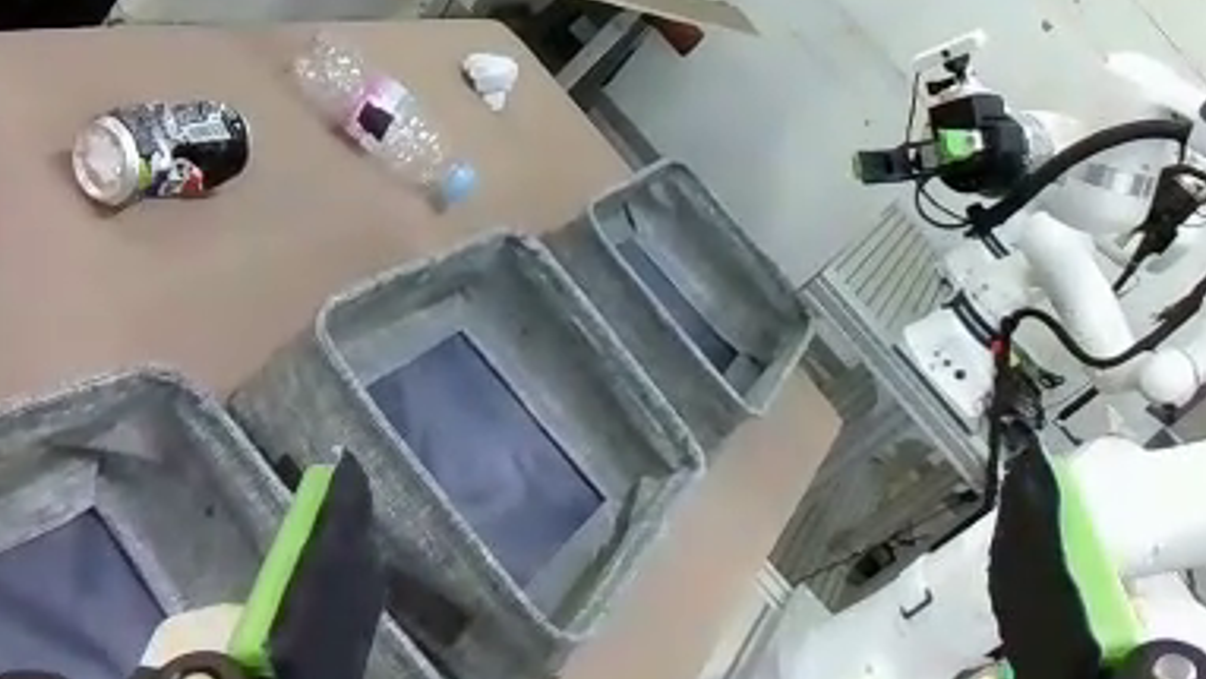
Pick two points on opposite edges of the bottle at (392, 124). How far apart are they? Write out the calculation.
Actual size ≈ 17.7 cm
Endpoints: (303, 57), (474, 186)
Size in the image = sqrt((474 - 303)^2 + (186 - 57)^2) = 214 px
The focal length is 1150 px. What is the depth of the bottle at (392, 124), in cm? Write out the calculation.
Depth = focal length * actual size / size in the image = 1150 * 17.7 / 214 = 95.1 cm
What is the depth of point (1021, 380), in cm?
232.7
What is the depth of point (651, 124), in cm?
404.7
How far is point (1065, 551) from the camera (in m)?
0.112
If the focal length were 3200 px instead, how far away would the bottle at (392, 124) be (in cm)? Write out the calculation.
Depth = focal length * actual size / size in the image = 3200 * 17.7 / 214 = 264.7 cm
